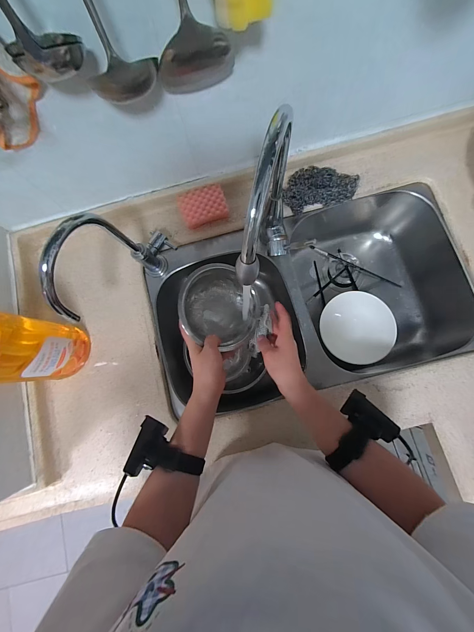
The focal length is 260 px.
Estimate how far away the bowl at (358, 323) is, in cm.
65.5
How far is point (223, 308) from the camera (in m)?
0.448
